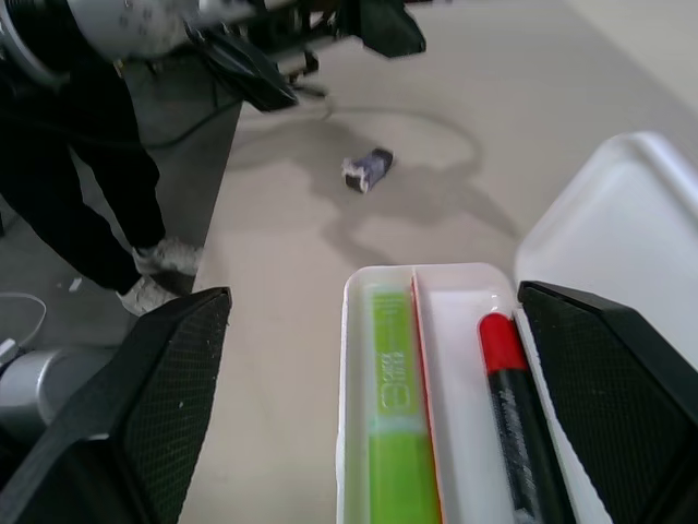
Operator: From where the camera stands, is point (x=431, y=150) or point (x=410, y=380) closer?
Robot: point (x=410, y=380)
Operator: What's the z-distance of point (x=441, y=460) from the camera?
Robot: 19.2 cm
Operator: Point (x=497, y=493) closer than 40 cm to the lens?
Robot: yes
